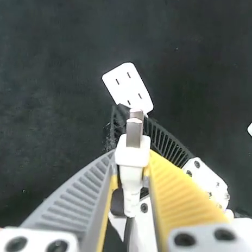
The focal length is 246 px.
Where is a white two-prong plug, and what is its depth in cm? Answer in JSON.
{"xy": [133, 146], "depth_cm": 12.0}
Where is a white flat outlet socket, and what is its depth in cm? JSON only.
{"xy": [127, 87], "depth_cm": 24.2}
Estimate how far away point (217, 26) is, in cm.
27.4
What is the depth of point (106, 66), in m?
0.241
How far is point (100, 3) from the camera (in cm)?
23.2
